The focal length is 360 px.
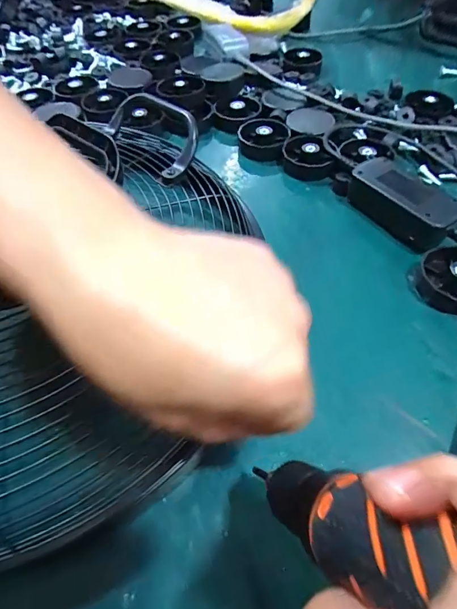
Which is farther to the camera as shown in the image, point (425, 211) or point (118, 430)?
point (425, 211)

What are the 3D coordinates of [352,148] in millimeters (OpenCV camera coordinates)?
(154, -193, 447)

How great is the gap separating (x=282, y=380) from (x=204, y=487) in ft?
0.533

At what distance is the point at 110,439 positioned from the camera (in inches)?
10.96

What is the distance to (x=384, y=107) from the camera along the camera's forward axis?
1.618 feet

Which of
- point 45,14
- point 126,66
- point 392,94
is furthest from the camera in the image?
point 45,14

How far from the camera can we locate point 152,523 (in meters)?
0.238

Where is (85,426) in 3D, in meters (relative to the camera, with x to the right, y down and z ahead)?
(-0.111, 0.094, 0.279)

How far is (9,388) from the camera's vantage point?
29.1 cm

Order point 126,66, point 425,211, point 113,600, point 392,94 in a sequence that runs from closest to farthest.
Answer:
1. point 113,600
2. point 425,211
3. point 392,94
4. point 126,66

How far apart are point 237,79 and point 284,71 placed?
0.317 ft

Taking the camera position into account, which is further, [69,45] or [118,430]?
[69,45]

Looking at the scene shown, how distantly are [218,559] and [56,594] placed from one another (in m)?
0.099

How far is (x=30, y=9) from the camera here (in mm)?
732

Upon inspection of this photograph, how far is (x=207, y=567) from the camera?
8.73 inches

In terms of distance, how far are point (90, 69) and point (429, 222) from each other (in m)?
0.578

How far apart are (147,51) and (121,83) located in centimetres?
10.9

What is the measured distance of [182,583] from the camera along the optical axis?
218mm

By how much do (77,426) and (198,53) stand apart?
2.089 feet

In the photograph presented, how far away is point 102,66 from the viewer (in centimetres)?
59.7

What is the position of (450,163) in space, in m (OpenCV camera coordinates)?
(0.261, -0.166, 0.424)

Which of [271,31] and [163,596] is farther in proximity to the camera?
[271,31]

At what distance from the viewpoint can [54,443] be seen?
0.887 ft
